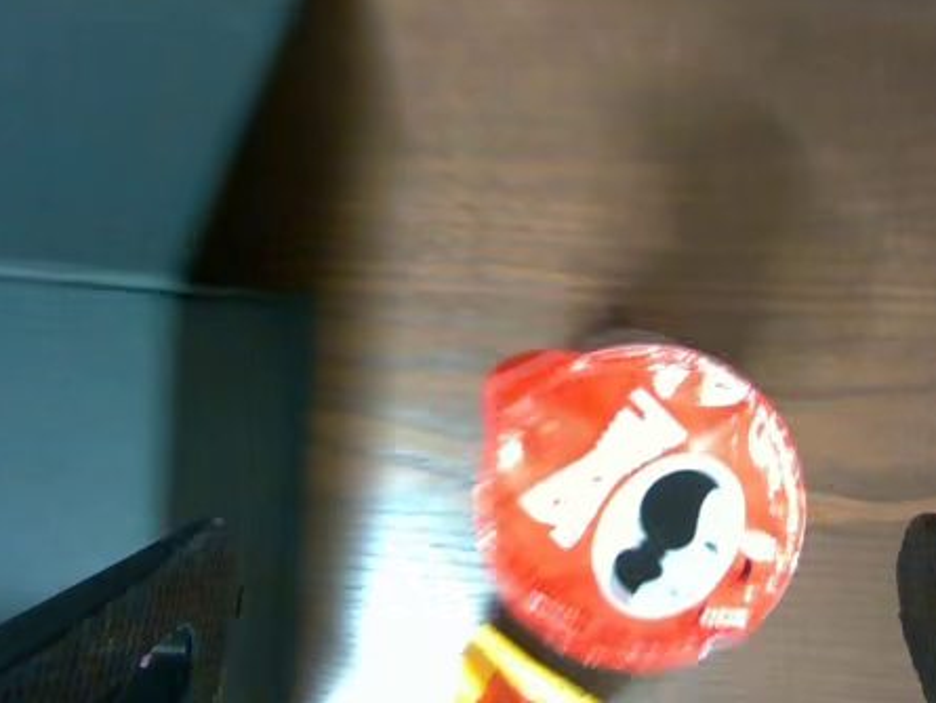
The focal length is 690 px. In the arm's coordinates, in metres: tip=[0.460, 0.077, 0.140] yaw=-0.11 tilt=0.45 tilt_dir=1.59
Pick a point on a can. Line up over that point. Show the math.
Can: pixel (646, 501)
Spot straight below the gripper: (572, 487)
Offset right in the image ≈ 0.016 m
Offset up in the image ≈ -0.002 m
Image right, in the arm's axes = (cos(yaw), sin(yaw)) = (cos(-0.11), sin(-0.11)) = (0.994, -0.110)
Image up, in the arm's axes = (-sin(yaw), cos(yaw)) = (0.110, 0.994)
Move = offset right * image right + offset up * image up = 0.016 * (0.994, -0.110) + (-0.002) * (0.110, 0.994) = (0.016, -0.004) m
Target = tip + move = (0.460, 0.077) + (0.016, -0.004) = (0.476, 0.073) m
Length of the move = sqrt(0.016^2 + (-0.004)^2) = 0.016 m
Lined up before the move (within 0.02 m)? 0.016 < 0.02, so yes
